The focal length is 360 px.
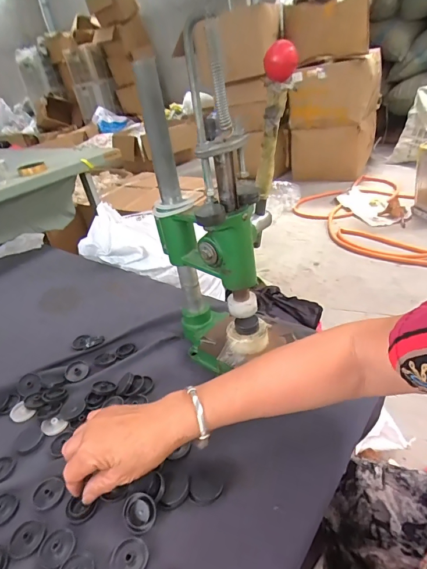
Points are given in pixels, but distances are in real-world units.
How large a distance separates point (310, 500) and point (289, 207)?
81.03 inches

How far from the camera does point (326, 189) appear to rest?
2371mm

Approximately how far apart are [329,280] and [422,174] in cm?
94.8

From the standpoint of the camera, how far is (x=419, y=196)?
198.9 centimetres

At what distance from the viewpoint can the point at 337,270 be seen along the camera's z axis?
1588 millimetres

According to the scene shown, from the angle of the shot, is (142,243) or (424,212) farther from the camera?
(424,212)

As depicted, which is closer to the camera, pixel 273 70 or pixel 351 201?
pixel 273 70

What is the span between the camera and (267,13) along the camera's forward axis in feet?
7.142

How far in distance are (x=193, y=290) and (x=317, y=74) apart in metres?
2.387

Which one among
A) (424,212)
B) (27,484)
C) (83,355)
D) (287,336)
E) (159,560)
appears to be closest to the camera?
(159,560)

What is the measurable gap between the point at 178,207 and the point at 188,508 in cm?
34.3

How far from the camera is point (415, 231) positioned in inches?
72.44

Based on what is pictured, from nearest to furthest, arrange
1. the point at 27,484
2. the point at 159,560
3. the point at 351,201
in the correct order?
the point at 159,560 < the point at 27,484 < the point at 351,201

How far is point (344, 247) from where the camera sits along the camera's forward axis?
68.71 inches

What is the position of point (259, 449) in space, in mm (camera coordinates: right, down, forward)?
(50, 182, 400)

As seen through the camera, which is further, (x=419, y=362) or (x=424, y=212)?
(x=424, y=212)

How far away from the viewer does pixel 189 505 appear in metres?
0.360

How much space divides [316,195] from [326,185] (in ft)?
0.439

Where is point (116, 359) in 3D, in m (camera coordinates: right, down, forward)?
(-0.150, 0.116, 0.563)

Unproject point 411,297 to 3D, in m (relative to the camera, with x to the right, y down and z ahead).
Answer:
(0.739, 0.047, 1.358)

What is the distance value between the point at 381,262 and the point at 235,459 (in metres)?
1.443

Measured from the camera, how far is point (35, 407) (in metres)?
0.498

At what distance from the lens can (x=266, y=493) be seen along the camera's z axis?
0.363 metres
